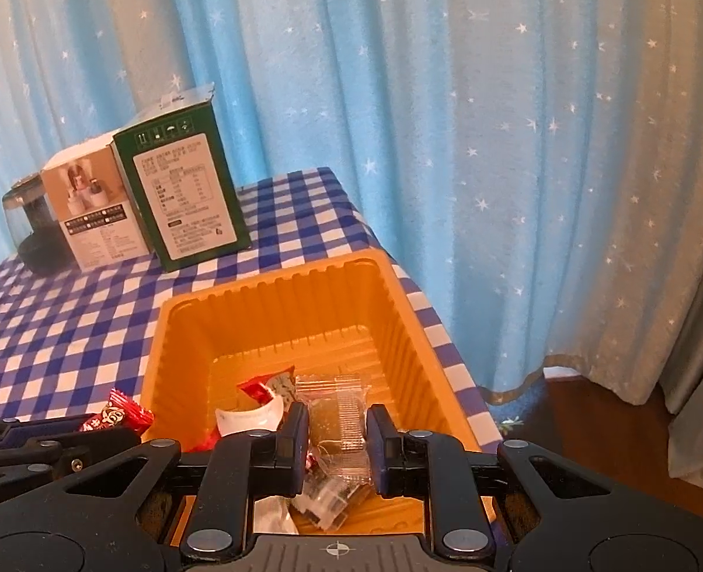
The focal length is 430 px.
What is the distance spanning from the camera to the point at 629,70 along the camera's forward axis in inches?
26.49

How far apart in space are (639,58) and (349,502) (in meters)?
0.93

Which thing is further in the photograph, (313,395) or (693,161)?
(693,161)

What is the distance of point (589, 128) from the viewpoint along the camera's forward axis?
0.75 metres

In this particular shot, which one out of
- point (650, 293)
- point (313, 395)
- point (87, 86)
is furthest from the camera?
point (650, 293)

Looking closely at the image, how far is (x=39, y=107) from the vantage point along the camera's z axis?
28.83 inches

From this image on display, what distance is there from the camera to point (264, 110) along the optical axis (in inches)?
28.94

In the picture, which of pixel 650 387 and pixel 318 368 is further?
pixel 650 387

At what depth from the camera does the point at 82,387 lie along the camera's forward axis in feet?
1.30

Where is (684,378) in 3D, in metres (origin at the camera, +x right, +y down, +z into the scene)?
(0.941, 0.243, 0.948)

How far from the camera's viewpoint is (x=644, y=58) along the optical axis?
2.147 ft

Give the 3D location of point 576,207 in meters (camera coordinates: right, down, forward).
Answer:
(0.492, -0.176, 0.859)

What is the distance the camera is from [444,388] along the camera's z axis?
0.865ft

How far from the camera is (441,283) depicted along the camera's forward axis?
3.210ft

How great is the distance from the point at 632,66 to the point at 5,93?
53.63 inches

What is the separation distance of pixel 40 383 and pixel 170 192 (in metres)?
0.28

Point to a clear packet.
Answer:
(341, 432)

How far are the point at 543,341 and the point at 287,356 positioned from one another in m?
0.92
